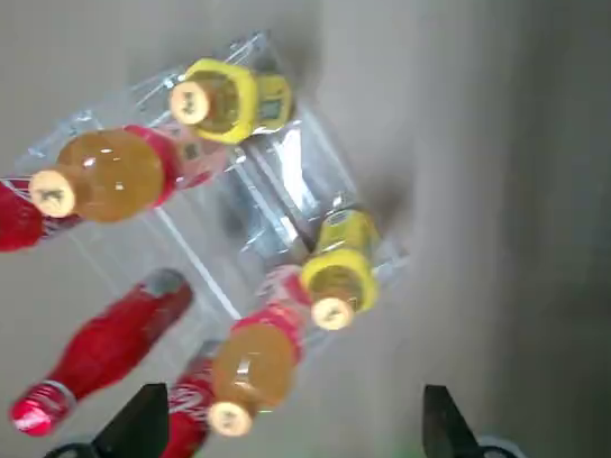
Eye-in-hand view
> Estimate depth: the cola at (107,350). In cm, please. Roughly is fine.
Close to 31 cm.
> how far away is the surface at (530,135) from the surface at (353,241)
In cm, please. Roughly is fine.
That's roughly 24 cm.
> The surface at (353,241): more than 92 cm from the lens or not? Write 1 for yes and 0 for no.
0
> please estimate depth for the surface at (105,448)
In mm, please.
Its depth is about 106 mm.
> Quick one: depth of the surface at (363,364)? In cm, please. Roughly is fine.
59 cm from the camera.
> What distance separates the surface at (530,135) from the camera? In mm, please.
473 mm, roughly.
